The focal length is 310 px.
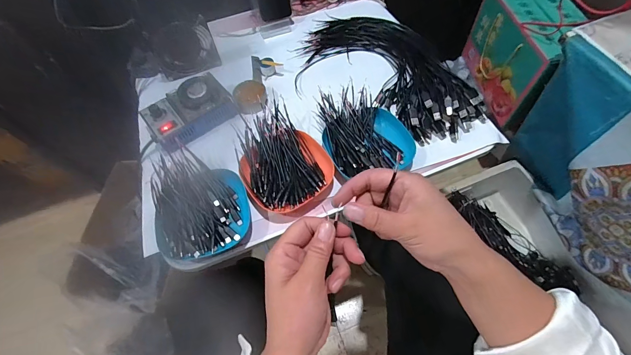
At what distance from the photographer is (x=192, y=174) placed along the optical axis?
0.50m

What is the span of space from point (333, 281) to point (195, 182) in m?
0.31

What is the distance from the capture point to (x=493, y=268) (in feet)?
0.89

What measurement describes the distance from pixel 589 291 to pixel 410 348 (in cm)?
66.7

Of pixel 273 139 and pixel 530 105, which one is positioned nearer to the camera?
pixel 273 139

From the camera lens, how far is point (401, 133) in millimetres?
534

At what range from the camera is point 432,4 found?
0.95 m

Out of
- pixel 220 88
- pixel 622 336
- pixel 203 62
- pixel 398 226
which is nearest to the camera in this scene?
pixel 398 226

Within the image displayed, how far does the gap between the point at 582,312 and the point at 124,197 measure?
91.4 centimetres

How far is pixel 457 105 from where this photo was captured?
545mm

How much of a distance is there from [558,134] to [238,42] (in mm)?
777

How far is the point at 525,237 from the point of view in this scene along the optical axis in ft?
3.10

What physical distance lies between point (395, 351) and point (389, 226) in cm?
31.3

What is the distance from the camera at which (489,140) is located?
0.54m

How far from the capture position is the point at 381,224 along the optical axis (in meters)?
0.27

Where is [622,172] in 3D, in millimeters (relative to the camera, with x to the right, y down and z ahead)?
(602, -10, 613)

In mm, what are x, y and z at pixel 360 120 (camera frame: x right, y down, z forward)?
(78, -99, 545)

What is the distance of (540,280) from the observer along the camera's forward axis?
78.4cm

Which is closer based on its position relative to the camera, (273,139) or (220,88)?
(273,139)

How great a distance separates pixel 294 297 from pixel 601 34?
2.642ft

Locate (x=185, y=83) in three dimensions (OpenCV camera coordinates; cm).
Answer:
(-23.7, -17.1, 57.0)

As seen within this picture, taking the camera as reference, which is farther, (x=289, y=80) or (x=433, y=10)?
(x=433, y=10)

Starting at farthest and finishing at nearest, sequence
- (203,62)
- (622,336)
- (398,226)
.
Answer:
(622,336)
(203,62)
(398,226)
